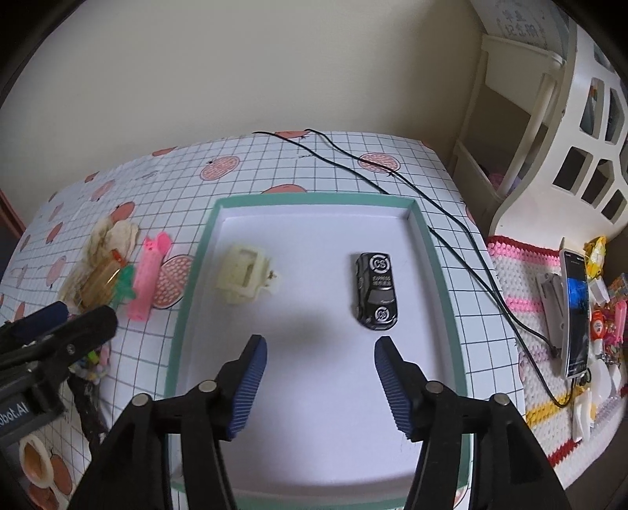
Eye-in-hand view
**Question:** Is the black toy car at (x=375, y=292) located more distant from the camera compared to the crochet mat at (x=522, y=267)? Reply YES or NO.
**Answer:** NO

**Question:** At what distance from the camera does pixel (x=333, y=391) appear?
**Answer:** Estimated at 17.6 centimeters.

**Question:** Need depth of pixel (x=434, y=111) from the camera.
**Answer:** 37.2 centimeters or so.

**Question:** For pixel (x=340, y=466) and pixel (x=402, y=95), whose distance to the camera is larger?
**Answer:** That would be pixel (x=402, y=95).

